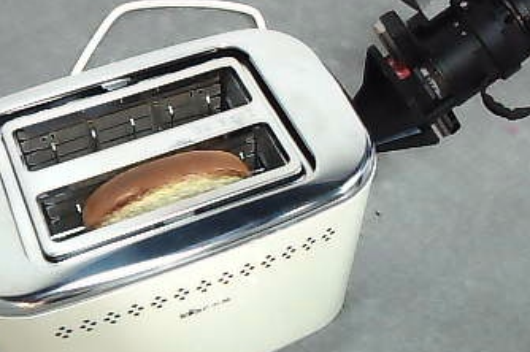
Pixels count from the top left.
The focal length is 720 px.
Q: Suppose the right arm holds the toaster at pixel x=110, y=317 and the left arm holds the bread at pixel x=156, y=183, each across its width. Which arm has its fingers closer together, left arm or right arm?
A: left arm
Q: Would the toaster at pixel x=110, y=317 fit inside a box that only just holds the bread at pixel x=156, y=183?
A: no
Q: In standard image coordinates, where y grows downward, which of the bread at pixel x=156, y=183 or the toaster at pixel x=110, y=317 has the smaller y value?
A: the bread
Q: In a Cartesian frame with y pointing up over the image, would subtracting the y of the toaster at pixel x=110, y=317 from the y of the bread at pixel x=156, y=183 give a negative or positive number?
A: positive
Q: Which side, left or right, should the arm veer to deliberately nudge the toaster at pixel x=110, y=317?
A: left
